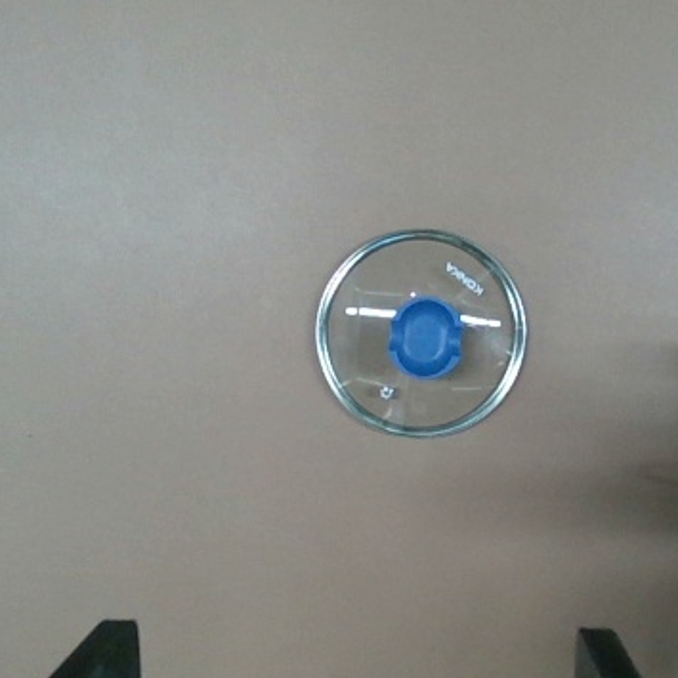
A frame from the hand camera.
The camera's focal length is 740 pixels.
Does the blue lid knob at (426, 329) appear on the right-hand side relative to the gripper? Yes.
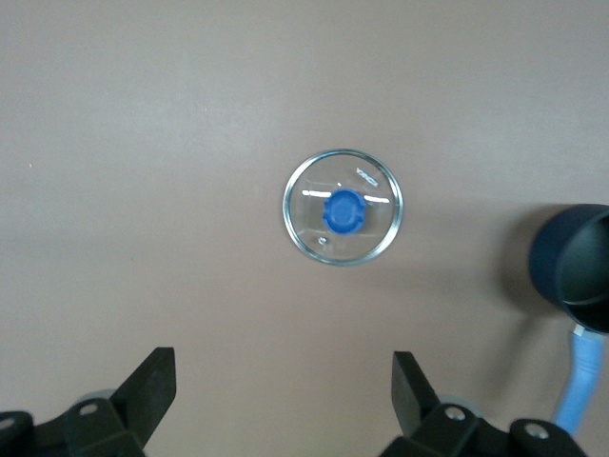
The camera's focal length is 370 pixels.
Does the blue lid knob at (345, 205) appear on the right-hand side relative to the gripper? Yes.
